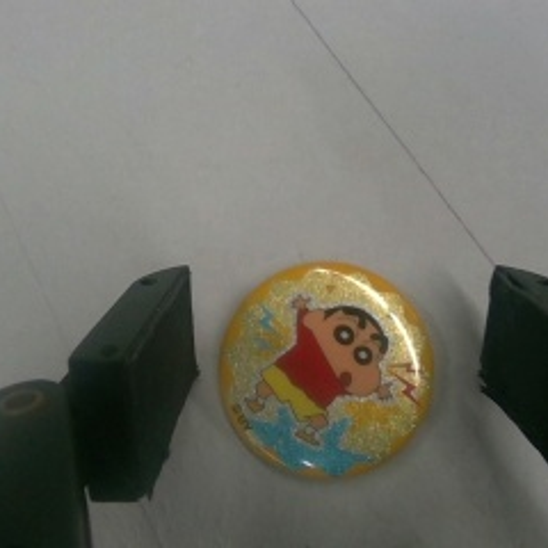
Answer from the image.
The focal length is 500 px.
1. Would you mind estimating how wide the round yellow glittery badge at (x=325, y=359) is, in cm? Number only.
4.3
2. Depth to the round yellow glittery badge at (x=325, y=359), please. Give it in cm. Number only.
10.0
